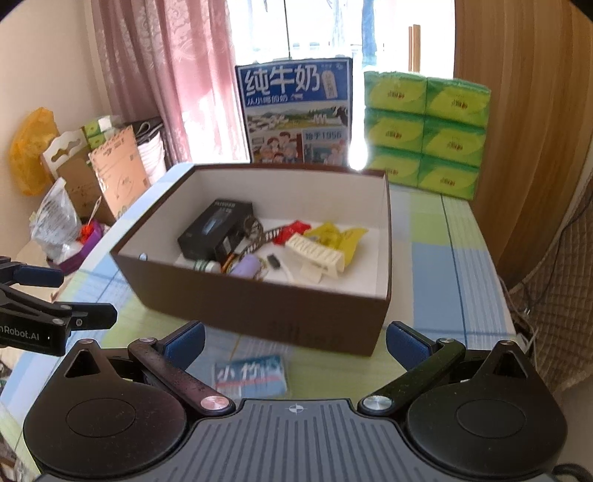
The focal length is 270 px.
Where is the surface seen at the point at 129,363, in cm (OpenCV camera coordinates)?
(-5.5, 3.5, 7.4)

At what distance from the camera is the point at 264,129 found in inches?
20.35

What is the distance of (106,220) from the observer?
1.040m

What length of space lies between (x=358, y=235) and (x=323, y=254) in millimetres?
68

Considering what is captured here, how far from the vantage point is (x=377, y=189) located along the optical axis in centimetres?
40.9

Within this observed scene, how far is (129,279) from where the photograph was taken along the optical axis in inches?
12.69

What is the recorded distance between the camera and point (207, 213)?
1.515 ft

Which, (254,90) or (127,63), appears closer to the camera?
(254,90)

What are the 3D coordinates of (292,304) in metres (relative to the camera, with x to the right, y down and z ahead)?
(-0.004, 0.046, 0.259)

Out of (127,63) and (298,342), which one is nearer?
(298,342)

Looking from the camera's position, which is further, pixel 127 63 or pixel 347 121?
pixel 127 63

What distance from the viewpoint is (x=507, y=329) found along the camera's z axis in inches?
11.65

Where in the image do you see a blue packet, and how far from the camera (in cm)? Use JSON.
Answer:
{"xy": [251, 375], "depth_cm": 27.0}

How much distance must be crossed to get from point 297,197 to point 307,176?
4.6 centimetres

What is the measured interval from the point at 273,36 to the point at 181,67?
1.726 ft

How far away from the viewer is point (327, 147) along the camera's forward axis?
1.794ft

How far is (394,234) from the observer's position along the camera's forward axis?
45.4cm

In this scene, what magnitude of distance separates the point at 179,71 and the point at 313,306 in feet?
4.981
